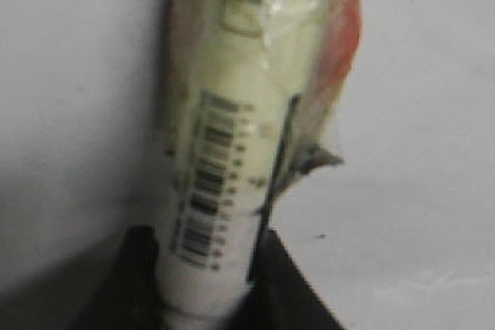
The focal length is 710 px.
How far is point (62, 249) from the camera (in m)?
0.13
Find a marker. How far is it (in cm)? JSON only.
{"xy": [265, 12], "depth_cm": 8.7}
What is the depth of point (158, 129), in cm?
12.0
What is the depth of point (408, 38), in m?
0.12
